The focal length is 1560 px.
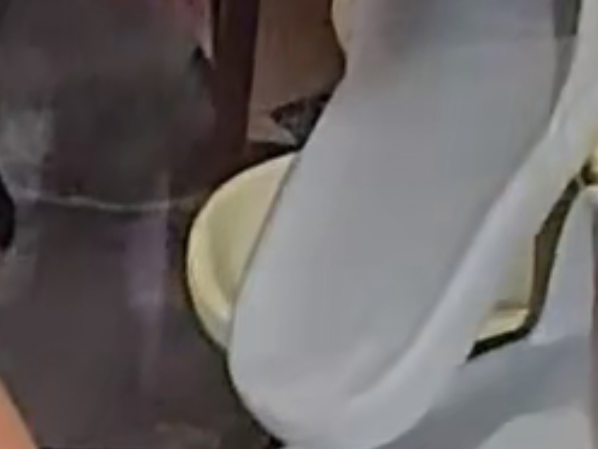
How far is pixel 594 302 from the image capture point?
0.518m

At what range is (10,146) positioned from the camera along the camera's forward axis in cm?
126.2

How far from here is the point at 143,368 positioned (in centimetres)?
114.8

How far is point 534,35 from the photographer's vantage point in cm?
53.3

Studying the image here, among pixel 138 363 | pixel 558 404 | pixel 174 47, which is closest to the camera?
pixel 558 404

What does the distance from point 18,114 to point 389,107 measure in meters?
0.745

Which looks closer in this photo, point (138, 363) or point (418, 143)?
point (418, 143)

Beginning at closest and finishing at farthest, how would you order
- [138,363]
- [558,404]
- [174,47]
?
[558,404]
[138,363]
[174,47]

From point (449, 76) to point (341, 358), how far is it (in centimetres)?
11.2

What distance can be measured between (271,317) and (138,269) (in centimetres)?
64.5

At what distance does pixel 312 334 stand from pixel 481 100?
0.100 m

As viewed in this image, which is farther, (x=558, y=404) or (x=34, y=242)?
(x=34, y=242)

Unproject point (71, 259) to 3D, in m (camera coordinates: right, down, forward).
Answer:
(-0.172, 0.027, 1.184)

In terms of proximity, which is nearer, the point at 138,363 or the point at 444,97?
the point at 444,97

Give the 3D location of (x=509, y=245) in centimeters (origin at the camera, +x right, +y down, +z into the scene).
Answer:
(7.1, 0.7, 52.2)

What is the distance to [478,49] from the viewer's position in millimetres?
544

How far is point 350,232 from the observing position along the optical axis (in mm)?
536

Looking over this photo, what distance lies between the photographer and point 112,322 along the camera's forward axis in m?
1.140

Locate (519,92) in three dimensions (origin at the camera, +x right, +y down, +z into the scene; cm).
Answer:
(7.5, -4.4, 52.7)

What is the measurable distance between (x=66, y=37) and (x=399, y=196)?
2.726 feet

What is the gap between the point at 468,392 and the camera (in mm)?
521

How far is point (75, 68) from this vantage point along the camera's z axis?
132.9 centimetres

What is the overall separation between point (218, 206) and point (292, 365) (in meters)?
0.089
